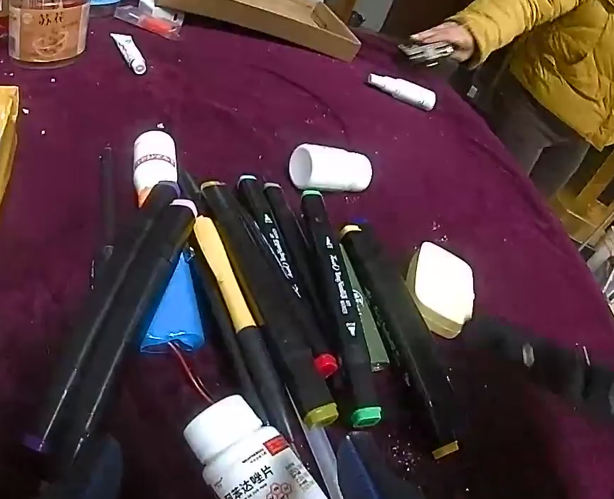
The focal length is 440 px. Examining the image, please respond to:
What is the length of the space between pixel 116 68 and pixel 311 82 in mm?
227

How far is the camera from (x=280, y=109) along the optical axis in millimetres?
416

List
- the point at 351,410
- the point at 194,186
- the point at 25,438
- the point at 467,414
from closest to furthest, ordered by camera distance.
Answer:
the point at 25,438
the point at 351,410
the point at 467,414
the point at 194,186

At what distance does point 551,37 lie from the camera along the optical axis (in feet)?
3.065

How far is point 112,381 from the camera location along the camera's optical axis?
5.84 inches

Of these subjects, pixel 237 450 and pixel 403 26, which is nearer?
pixel 237 450

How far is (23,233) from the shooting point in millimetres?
204

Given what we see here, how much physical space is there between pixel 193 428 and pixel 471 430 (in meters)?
0.168

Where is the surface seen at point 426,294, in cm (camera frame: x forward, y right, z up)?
(26.3, 7.4, -2.5)

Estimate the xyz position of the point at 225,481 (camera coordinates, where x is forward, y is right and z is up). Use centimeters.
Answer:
(13.1, -2.6, -7.7)

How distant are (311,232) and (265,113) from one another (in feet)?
0.595

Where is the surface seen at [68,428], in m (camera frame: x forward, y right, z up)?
(0.133, -0.086, -0.064)

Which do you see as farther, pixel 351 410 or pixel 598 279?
pixel 598 279

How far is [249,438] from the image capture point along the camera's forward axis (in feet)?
0.474

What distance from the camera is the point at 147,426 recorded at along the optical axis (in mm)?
161

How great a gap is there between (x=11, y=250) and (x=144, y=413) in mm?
116

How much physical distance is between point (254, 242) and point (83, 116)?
19.6cm

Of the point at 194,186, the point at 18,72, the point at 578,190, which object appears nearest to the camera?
the point at 194,186

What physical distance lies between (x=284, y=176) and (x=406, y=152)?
0.183 meters

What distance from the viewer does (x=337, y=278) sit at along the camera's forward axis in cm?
24.1

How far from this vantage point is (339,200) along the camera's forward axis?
335mm

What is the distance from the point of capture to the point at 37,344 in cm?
16.5

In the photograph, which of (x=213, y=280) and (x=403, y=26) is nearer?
(x=213, y=280)
